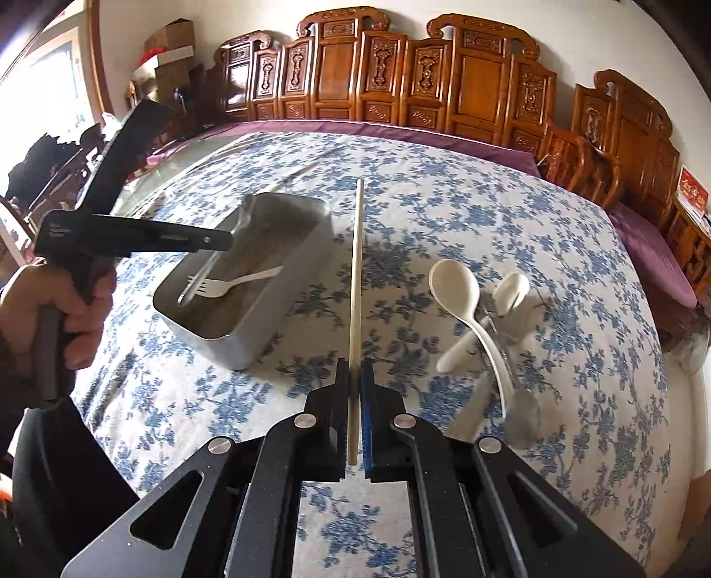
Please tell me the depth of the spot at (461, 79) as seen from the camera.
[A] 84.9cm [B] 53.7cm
[A]
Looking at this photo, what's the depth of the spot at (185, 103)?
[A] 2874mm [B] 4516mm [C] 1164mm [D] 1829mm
[C]
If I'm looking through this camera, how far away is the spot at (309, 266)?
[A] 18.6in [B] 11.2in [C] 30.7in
[B]
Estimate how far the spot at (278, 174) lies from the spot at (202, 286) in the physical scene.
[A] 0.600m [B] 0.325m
[B]
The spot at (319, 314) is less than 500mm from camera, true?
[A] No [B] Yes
[B]
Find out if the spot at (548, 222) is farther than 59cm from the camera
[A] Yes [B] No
[B]
